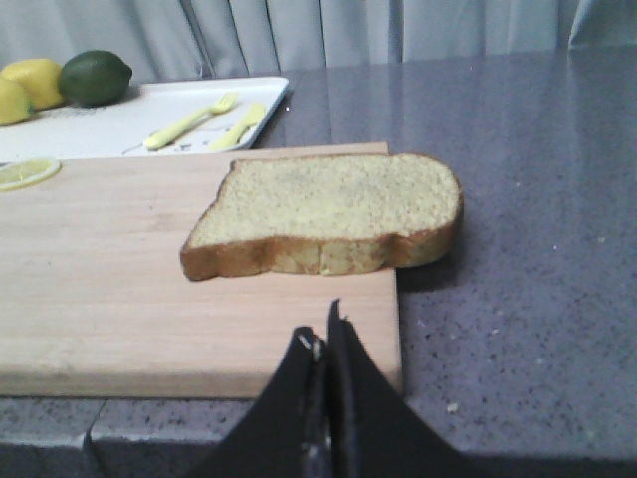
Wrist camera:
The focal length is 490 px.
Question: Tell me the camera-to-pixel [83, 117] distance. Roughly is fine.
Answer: 23 in

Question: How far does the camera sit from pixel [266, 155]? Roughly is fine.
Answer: 15 in

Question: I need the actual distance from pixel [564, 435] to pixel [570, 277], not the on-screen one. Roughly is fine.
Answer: 4 in

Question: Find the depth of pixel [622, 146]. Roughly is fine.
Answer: 15 in

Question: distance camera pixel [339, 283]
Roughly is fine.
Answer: 9 in

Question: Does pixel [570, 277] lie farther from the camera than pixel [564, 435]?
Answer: yes

